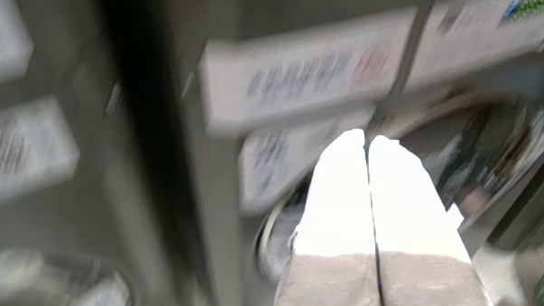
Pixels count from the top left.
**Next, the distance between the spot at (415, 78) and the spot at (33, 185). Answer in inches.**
15.3 in

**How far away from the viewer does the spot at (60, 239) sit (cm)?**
60.5 cm

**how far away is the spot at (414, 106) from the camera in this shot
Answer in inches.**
26.5 in

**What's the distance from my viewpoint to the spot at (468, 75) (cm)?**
66.6 cm

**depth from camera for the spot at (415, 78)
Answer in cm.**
62.5 cm

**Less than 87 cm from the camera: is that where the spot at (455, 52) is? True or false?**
true

